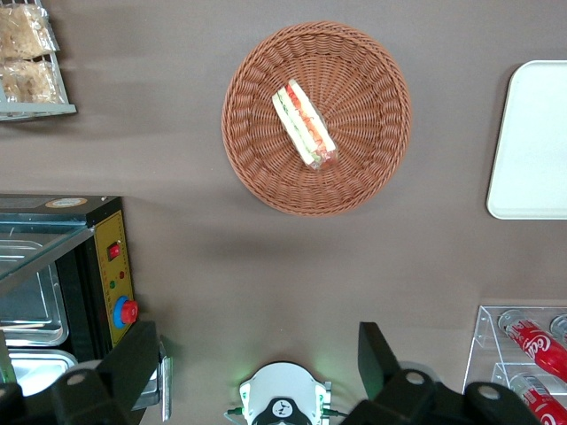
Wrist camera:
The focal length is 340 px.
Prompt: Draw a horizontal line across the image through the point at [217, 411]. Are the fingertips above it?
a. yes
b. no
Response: a

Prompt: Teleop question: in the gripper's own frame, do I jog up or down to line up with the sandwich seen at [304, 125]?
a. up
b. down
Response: a

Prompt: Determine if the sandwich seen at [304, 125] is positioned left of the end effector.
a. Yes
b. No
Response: b

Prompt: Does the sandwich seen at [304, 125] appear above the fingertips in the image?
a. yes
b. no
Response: a

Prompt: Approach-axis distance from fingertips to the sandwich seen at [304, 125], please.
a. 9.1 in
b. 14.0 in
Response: b

